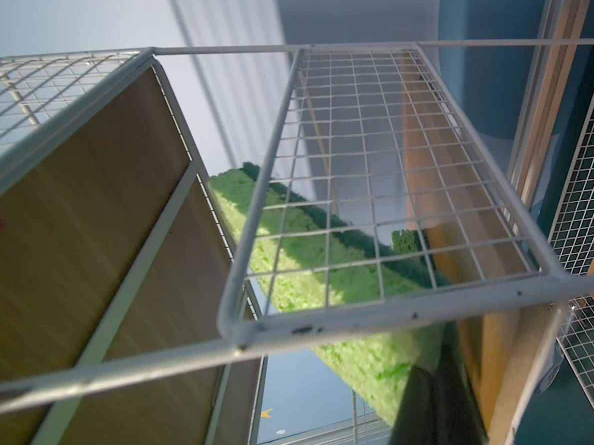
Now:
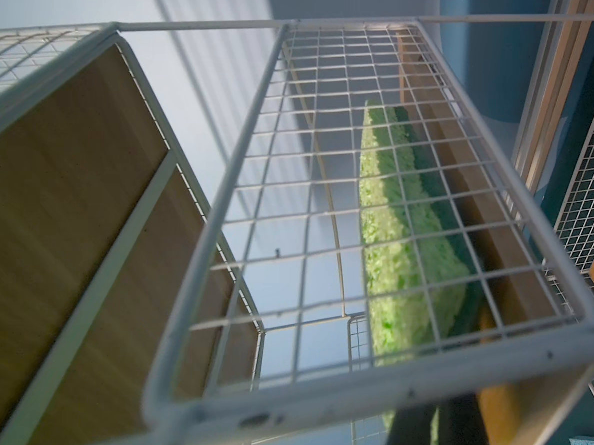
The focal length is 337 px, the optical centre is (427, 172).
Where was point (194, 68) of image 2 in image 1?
[210, 88]
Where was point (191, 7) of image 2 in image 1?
[211, 33]
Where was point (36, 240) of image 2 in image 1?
[88, 233]
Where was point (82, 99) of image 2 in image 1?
[124, 113]
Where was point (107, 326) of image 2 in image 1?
[138, 316]
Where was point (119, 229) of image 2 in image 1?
[149, 229]
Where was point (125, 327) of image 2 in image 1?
[152, 319]
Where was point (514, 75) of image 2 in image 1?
[507, 94]
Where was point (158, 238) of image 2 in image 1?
[180, 241]
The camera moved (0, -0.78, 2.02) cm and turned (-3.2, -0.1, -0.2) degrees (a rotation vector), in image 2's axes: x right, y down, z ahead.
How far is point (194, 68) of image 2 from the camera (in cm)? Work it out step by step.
Same point in image 1: (210, 88)
Lens distortion: small, but non-square pixels can throw off triangulation
Estimated depth ≈ 30.9 cm
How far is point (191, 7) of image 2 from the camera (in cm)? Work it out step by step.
Same point in image 1: (211, 33)
Lens distortion: small, but non-square pixels can throw off triangulation
Estimated depth ≈ 27.9 cm
